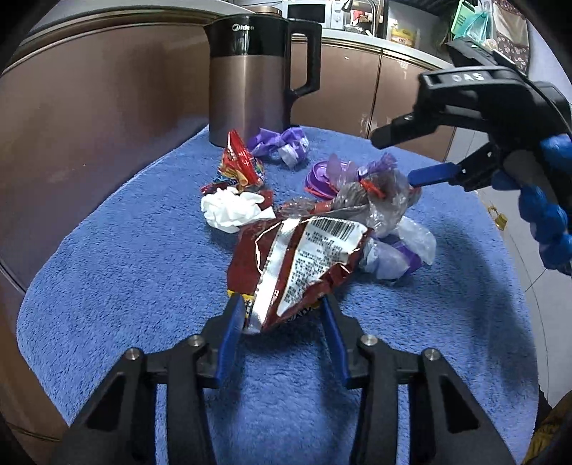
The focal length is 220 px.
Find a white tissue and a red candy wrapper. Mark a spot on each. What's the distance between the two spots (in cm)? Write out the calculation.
White tissue: pixel (229, 209), depth ≈ 18.6 cm
Red candy wrapper: pixel (240, 165), depth ≈ 20.5 cm
Offset across the image ≈ 4.8 cm
Depth offset = 20.5 - 18.6 = 1.9 cm
Total distance = √(offset across the image² + depth offset²) = √(4.8² + 1.9²) = 5.2 cm
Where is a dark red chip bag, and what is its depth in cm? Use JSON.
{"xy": [297, 261], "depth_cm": 13.3}
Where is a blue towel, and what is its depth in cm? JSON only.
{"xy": [118, 272], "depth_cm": 16.3}
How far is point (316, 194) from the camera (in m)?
0.25
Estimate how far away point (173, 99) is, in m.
0.32
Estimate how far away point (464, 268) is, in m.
0.18
